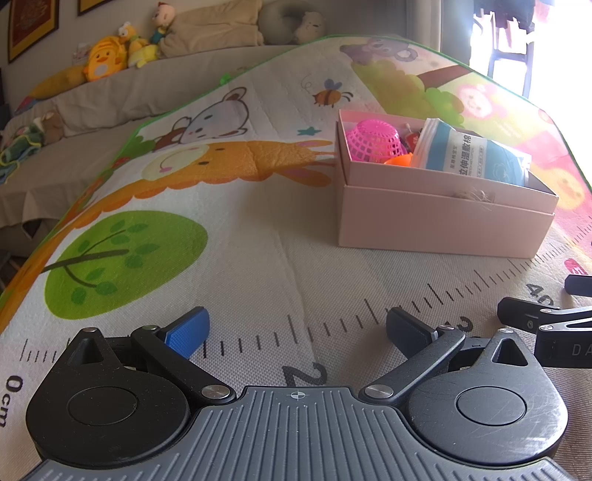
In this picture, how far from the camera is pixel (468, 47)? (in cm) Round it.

Approximately 78 centimetres.

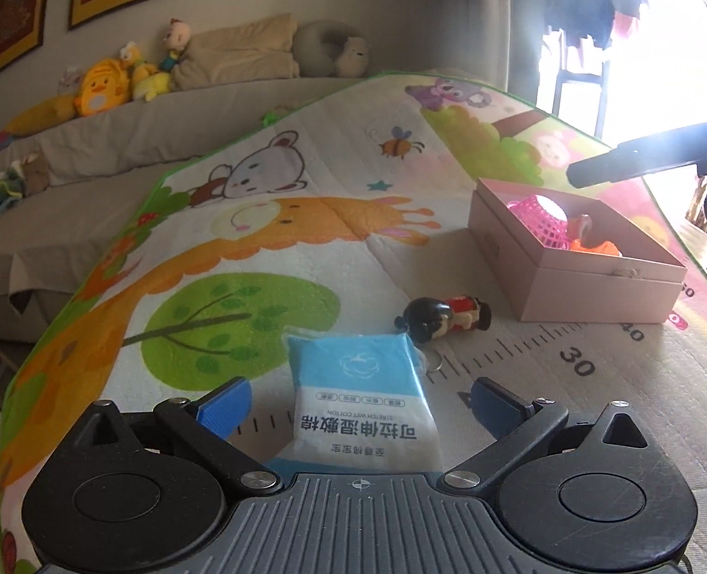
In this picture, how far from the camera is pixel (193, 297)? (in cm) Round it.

Approximately 28 centimetres.

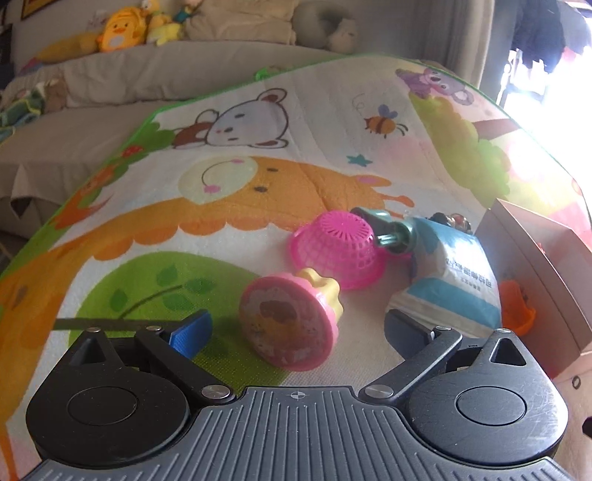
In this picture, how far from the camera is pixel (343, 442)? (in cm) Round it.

Approximately 4 centimetres.

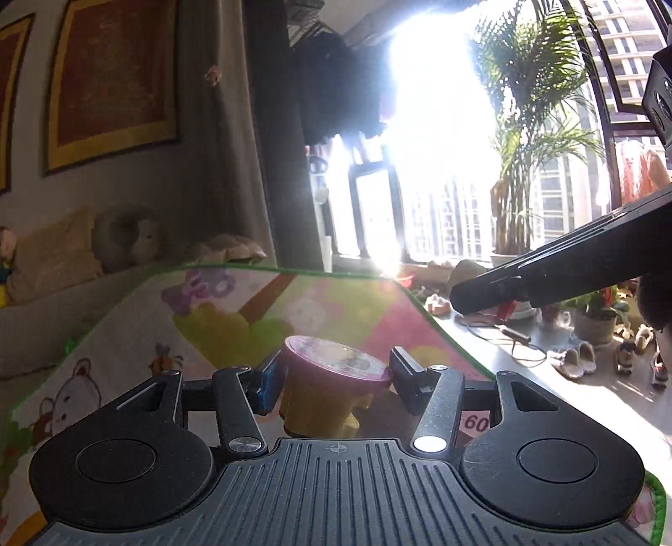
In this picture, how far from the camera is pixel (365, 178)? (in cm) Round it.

Approximately 323 centimetres.

